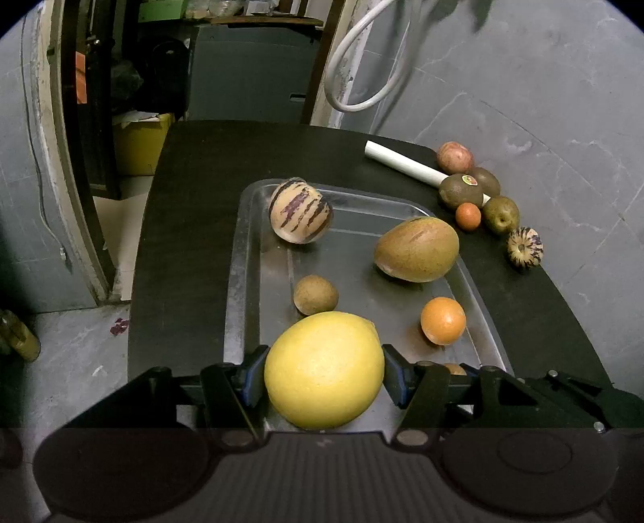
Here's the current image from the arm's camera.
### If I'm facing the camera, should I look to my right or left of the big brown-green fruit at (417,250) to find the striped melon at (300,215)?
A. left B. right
B. right

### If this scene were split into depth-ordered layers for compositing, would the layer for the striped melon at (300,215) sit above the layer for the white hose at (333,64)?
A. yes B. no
A. yes

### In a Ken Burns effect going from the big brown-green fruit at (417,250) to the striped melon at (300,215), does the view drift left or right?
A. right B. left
B. left

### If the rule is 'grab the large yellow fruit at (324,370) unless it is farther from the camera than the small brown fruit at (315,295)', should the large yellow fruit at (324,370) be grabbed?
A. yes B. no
A. yes

